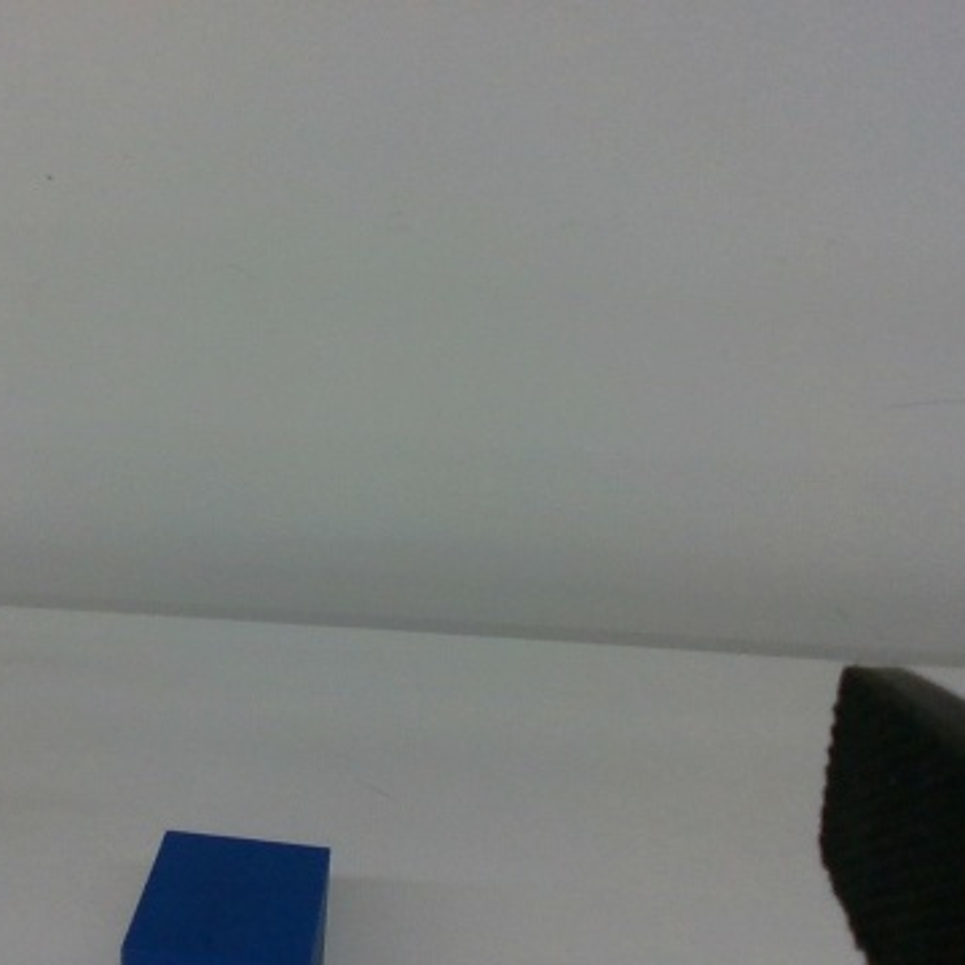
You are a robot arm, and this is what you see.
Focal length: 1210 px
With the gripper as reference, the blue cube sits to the left.
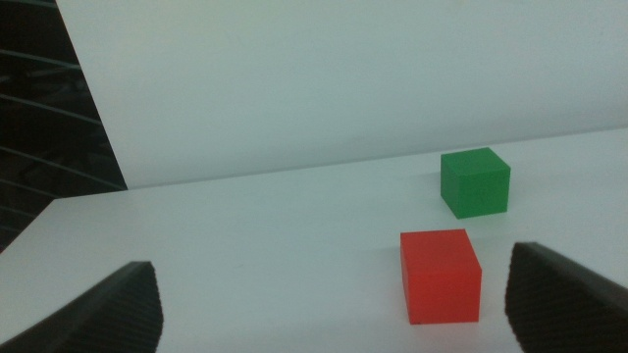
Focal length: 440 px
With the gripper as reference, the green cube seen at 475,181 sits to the right.
